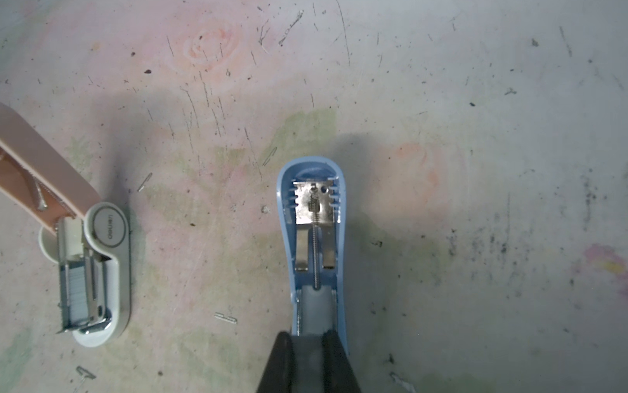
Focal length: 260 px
> please estimate depth for the spot at <33, 336>
[cm]
Somewhere near 14.0cm.
> From the camera's point of view, is the spot at <261, 10> or the spot at <226, 227> farther away?
The spot at <261, 10>, I'd say.
> Would you say the spot at <11, 318> is behind the spot at <336, 233>, depth-wise, from the camera's view? Yes or no?
yes
> does the spot at <26, 235> sit further than 40cm away from the lens
Yes or no?
no
> What distance separates the spot at <309, 120> from the camera in cm?
Depth: 15.2cm.
> Give me the direct distance from the spot at <226, 227> to the spot at <11, 318>. [cm]
13.5cm
